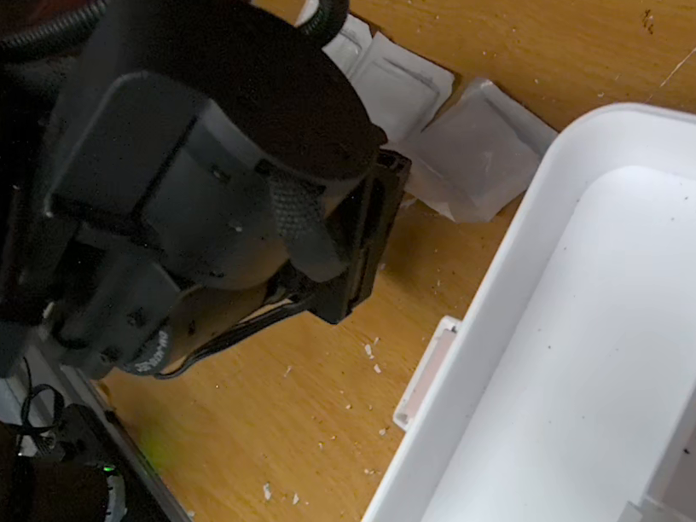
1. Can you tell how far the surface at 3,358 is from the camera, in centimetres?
I'd say 21.1 centimetres.
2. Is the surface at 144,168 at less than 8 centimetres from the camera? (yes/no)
no
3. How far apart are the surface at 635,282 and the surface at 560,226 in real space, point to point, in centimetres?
3.3 centimetres or so.
